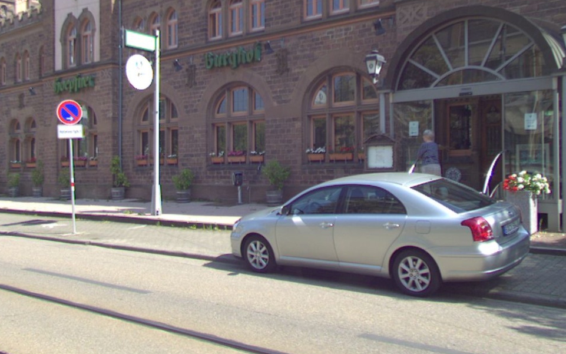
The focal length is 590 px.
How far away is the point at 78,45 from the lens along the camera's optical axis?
24.0 m

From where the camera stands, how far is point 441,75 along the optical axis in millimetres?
14493

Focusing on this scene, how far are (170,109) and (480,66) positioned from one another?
12.5m

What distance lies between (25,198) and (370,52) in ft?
60.8

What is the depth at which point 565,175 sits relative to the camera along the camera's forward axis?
1089 centimetres

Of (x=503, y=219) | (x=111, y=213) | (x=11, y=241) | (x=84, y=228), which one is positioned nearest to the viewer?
(x=503, y=219)

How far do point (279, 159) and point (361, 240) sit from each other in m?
10.1

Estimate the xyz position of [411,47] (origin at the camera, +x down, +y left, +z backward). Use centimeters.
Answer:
(-270, -273, -1271)

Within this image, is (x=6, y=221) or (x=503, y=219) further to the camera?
(x=6, y=221)

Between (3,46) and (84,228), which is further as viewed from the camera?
(3,46)

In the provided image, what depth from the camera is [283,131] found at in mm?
17826

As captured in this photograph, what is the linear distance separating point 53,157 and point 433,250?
831 inches

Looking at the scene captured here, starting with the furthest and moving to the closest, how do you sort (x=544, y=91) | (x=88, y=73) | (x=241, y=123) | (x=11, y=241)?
(x=88, y=73) > (x=241, y=123) > (x=11, y=241) > (x=544, y=91)

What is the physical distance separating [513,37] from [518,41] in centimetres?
14

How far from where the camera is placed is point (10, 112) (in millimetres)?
27853

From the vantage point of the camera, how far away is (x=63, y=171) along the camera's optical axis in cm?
2358

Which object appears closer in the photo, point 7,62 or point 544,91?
point 544,91

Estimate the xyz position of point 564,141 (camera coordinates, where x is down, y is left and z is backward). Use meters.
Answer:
(-0.62, -4.98, -10.77)

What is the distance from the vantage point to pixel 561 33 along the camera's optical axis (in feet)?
42.0

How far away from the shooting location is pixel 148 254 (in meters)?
11.6

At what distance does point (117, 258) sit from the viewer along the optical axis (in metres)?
10.8

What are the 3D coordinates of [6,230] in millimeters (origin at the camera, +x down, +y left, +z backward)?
(1490, 8037, -16652)

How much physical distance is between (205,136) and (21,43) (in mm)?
13178
